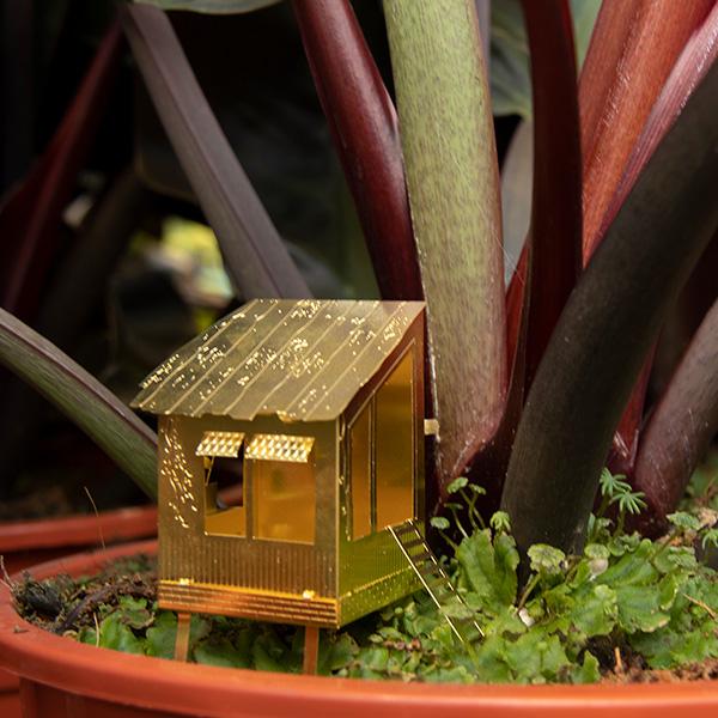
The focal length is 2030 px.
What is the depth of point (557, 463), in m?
0.393
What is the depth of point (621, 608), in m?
0.408
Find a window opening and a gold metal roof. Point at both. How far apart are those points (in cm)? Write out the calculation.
Window opening: pixel (383, 455), depth: about 40.3 cm
Gold metal roof: pixel (280, 359), depth: about 39.8 cm
Difference in the image plane: about 2.8 cm
Depth difference = 40.3 - 39.8 = 0.5 cm
Distance = sqrt(difference in the image plane^2 + depth difference^2) = sqrt(2.8^2 + 0.5^2) = 2.8 cm
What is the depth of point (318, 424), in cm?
38.2
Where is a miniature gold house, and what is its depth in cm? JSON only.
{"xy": [291, 460], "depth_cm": 38.2}
